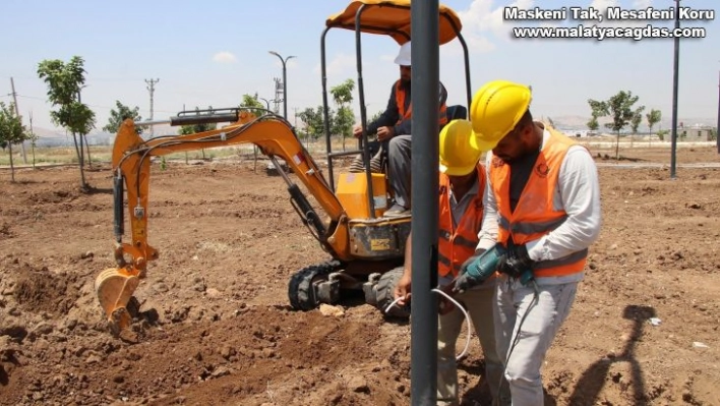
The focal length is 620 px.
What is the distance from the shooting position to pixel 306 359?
516 centimetres

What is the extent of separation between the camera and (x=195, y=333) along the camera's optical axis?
5695 millimetres

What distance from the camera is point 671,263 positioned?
7547mm

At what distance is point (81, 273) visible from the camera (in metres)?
8.55

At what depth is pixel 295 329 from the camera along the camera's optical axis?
5.77 metres

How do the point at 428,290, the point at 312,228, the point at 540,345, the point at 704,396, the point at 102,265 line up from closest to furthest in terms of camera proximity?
the point at 428,290, the point at 540,345, the point at 704,396, the point at 312,228, the point at 102,265

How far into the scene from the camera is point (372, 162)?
6.31 meters

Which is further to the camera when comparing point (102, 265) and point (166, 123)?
point (102, 265)

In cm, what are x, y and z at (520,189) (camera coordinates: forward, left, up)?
(311, -81, 7)

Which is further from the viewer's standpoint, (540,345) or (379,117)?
(379,117)

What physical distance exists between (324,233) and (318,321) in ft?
3.19

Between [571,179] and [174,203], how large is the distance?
14362 mm

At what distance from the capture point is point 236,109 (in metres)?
6.03

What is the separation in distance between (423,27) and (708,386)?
3464 millimetres

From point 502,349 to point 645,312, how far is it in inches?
123

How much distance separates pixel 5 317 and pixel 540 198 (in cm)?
479

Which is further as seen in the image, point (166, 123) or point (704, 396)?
point (166, 123)

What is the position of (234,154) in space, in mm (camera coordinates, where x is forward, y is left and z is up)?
(47469, 9650, 3750)

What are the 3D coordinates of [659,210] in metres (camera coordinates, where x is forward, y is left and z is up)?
(11.60, -5.62, -0.13)

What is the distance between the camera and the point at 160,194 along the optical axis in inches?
693

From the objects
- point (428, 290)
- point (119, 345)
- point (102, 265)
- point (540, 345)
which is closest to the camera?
point (428, 290)

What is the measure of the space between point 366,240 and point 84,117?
15.5m

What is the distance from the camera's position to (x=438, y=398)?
3.98 meters
